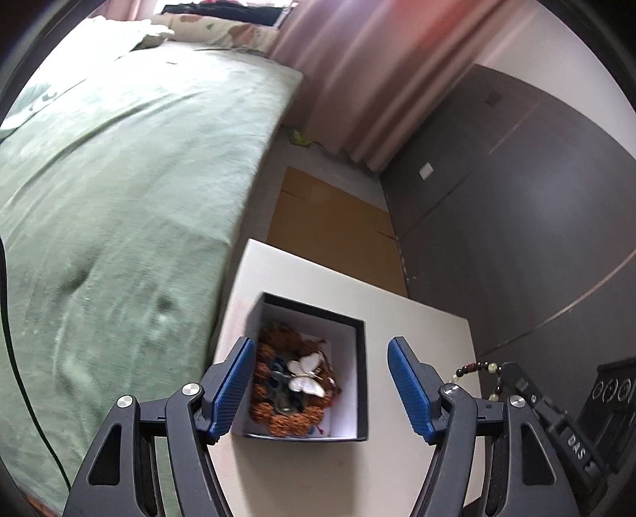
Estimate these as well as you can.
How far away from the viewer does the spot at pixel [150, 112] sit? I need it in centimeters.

32

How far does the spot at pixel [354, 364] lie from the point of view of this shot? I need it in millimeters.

216

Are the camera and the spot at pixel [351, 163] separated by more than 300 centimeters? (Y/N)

N

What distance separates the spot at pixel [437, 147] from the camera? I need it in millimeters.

1138

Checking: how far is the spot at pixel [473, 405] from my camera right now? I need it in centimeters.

6

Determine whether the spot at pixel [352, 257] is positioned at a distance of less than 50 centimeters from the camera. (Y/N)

N

